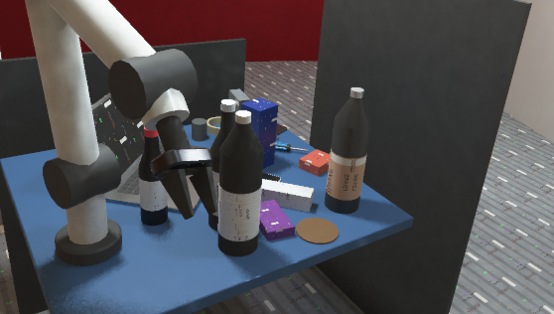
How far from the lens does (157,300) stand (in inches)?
39.02

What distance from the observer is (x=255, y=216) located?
1089 mm

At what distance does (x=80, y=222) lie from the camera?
104.1 cm

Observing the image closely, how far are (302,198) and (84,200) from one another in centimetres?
49.9

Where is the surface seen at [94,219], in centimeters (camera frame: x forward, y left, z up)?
(105.1, 36.0, -12.2)

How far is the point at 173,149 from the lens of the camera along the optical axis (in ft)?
2.617

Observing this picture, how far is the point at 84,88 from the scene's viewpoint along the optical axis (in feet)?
3.162

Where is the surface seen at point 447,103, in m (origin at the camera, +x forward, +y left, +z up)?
(1.416, -0.472, 0.147)

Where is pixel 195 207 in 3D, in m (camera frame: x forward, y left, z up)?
(1.252, 0.194, -0.118)

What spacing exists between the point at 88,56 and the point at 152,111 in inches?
34.07

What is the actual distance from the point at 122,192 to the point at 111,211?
0.214 ft

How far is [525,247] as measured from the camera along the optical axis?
2.375 meters

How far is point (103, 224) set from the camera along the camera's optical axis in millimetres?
1076

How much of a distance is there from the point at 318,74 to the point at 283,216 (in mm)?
817

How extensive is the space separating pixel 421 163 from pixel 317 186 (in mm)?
364

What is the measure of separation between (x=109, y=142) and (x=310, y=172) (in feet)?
1.757

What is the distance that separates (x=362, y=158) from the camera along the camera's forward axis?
1.225m

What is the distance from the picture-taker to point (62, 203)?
1009 mm
